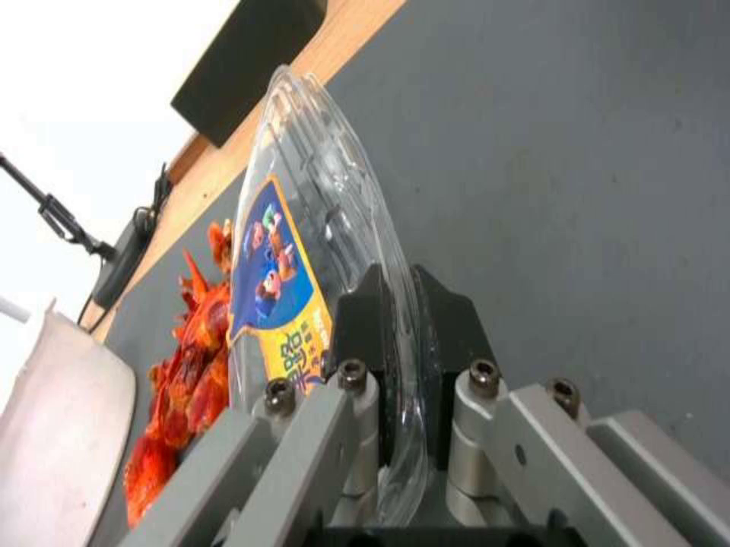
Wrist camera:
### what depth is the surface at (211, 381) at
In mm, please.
roughly 227 mm

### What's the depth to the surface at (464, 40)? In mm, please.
roughly 223 mm

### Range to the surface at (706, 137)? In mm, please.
roughly 113 mm

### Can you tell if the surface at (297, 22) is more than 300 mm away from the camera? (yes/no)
yes

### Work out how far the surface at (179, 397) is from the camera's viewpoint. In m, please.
roughly 0.237 m

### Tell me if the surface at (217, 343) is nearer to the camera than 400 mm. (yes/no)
yes

